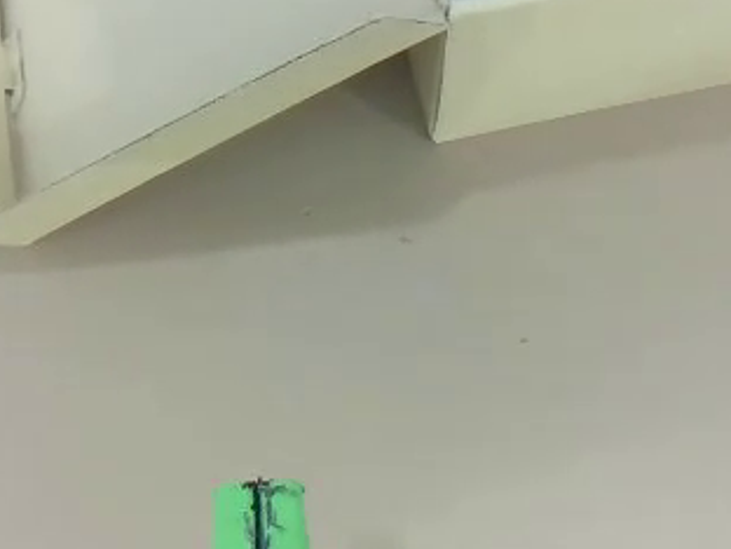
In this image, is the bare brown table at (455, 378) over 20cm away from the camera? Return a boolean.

True

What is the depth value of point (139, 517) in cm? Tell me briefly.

In camera coordinates, point (139, 517) has a depth of 32.5cm.

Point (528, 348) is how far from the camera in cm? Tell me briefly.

The z-distance from the camera to point (528, 348) is 33.0cm.

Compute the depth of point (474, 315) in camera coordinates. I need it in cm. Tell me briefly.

The picture puts point (474, 315) at a depth of 33.3cm.

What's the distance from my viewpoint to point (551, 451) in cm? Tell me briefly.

The z-distance from the camera to point (551, 451) is 32.4cm.

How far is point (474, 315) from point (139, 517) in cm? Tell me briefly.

The 3D distance between point (474, 315) and point (139, 517) comes to 15.6cm.

